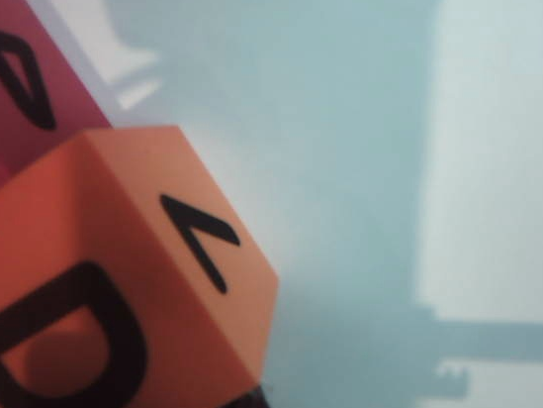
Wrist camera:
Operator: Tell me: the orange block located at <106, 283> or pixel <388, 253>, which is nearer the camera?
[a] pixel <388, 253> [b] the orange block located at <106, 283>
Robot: b
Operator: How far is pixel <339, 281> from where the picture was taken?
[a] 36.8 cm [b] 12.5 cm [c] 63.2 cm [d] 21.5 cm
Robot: b
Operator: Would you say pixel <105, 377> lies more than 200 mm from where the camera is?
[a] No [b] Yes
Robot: a
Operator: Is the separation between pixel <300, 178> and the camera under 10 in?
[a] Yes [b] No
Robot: a
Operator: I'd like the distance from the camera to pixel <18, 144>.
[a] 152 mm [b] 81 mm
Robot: b
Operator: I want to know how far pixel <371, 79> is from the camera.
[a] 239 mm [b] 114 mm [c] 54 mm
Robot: b
